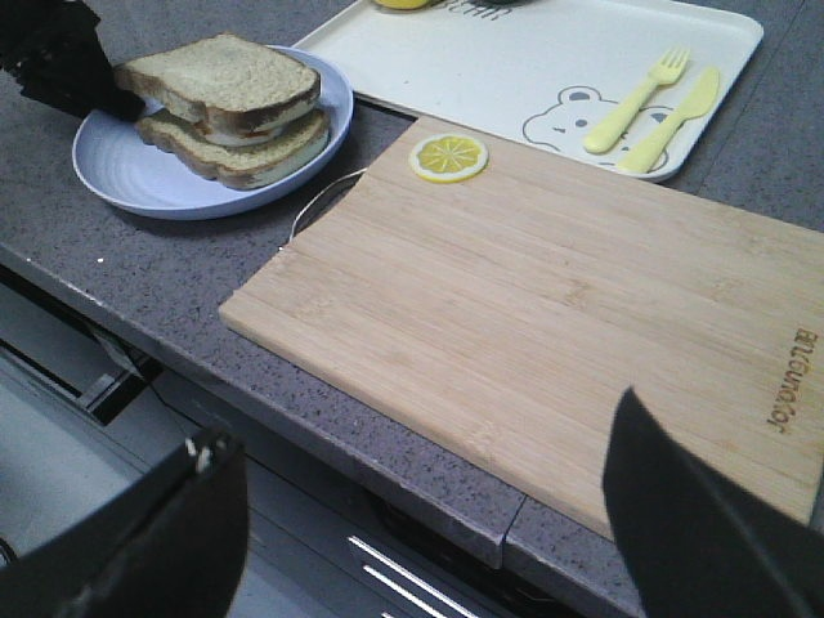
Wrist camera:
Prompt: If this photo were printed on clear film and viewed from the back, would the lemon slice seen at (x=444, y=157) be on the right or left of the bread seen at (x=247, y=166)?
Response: left

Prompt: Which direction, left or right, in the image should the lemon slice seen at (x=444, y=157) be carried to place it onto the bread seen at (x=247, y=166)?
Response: left

